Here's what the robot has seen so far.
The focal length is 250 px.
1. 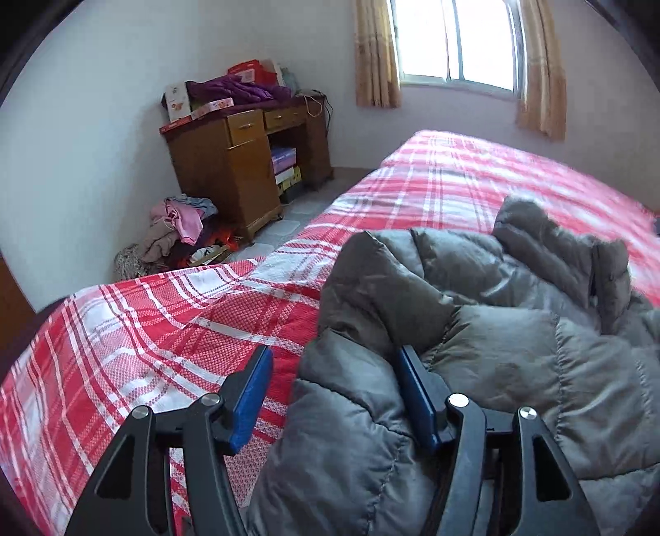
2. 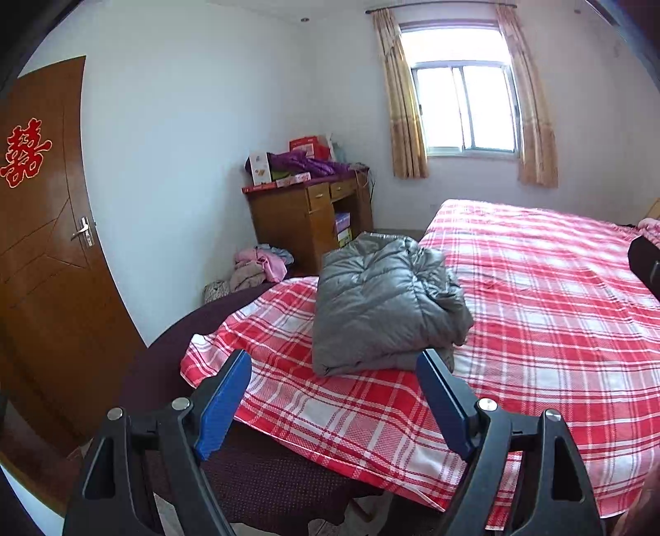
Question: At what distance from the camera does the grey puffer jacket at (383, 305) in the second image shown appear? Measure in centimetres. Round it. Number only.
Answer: 35

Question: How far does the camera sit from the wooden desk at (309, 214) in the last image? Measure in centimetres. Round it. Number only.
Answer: 169

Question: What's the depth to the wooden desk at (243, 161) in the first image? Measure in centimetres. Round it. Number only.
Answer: 115

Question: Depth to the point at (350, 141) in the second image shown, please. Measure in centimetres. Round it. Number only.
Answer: 235

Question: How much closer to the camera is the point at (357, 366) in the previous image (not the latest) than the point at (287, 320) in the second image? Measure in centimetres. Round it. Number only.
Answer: 41

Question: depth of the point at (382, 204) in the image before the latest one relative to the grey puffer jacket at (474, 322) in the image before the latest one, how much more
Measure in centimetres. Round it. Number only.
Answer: 19

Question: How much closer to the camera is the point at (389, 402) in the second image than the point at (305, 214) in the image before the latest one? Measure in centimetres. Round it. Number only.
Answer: 130

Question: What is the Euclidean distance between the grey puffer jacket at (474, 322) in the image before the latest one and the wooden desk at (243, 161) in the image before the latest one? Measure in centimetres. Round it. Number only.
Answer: 133

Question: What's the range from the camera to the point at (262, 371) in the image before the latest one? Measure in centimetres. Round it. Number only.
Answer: 10

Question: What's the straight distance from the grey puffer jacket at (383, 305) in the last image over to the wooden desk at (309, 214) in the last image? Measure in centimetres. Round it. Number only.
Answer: 144

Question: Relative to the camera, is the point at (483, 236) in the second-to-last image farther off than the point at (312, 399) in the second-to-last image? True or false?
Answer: true

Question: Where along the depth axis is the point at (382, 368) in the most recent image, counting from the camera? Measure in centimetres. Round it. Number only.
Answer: 33

